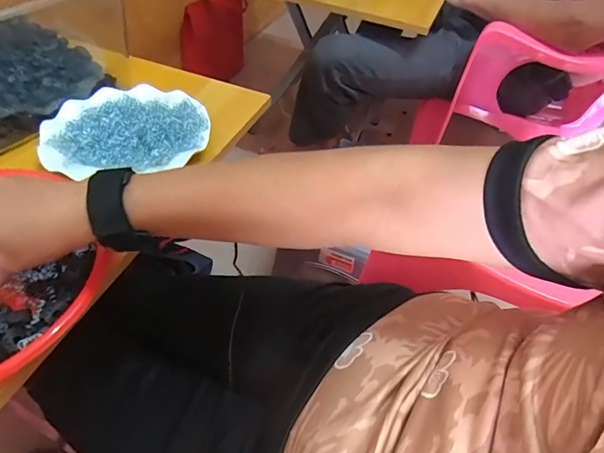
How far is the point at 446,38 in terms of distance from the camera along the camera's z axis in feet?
3.250

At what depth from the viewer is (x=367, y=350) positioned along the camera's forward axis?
334 mm

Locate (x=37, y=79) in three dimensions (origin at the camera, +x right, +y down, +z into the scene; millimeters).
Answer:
(-330, -183, 536)

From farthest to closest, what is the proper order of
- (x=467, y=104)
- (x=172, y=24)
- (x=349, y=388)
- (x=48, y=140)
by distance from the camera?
(x=172, y=24), (x=467, y=104), (x=48, y=140), (x=349, y=388)

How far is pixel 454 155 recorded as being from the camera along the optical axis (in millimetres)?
280

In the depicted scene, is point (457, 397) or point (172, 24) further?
point (172, 24)

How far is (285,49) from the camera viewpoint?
1.955 metres

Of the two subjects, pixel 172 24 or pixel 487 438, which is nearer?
pixel 487 438

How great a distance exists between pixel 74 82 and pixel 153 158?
0.196 m

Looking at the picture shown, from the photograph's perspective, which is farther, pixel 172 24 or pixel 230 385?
pixel 172 24

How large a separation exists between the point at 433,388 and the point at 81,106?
49.7 cm

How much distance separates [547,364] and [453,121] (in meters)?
0.930

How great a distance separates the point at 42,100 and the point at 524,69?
2.937 feet

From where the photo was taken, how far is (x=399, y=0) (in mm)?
945

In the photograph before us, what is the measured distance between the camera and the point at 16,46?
0.564 metres

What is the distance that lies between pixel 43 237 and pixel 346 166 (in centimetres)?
21.2

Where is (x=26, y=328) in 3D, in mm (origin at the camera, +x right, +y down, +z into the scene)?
(-213, 79, 333)

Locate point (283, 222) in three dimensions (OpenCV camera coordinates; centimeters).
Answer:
(-1.3, -0.3, 31.3)

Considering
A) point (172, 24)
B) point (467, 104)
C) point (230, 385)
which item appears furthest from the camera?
point (172, 24)

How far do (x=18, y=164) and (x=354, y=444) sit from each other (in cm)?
45.1

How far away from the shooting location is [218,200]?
0.302 metres

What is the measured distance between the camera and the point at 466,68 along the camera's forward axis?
93.7cm

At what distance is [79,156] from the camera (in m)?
0.472
